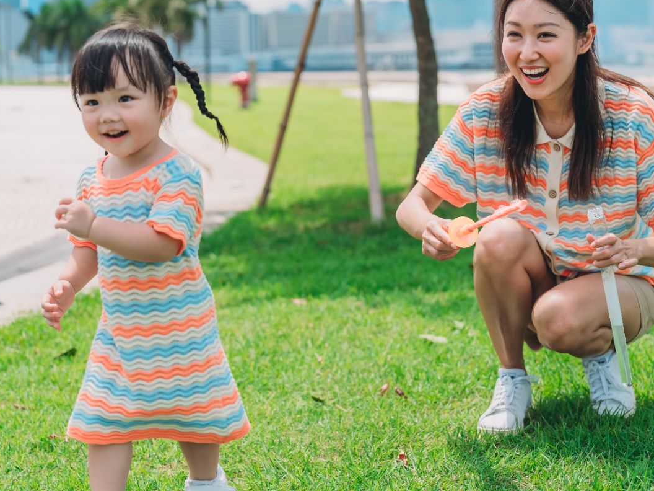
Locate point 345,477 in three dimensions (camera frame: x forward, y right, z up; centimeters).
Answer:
(279, 5, -65)

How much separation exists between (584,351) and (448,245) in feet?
2.40

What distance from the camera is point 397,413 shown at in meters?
3.33

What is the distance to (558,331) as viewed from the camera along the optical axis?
296cm

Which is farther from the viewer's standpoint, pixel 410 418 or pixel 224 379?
pixel 410 418

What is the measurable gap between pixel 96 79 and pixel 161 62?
160 mm

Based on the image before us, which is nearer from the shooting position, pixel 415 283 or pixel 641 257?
pixel 641 257

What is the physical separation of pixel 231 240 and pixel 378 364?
124 inches

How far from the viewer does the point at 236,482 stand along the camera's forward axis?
9.34 ft

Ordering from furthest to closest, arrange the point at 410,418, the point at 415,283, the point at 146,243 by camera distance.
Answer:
the point at 415,283 > the point at 410,418 > the point at 146,243

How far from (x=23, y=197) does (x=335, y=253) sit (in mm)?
4747

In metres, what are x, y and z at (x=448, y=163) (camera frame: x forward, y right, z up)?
(3.11, 0.37, 0.25)

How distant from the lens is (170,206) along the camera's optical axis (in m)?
2.32

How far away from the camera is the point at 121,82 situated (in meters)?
2.32

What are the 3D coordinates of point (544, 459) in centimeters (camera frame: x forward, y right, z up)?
(282, 61, -60)

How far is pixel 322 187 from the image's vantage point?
32.0ft

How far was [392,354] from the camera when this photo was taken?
4026 millimetres

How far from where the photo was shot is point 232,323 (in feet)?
15.3

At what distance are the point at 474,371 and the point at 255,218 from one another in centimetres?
428

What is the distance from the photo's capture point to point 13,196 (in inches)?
396

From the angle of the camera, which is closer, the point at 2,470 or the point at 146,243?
the point at 146,243

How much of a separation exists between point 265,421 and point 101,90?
4.59 ft

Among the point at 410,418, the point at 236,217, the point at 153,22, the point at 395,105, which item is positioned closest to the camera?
the point at 153,22
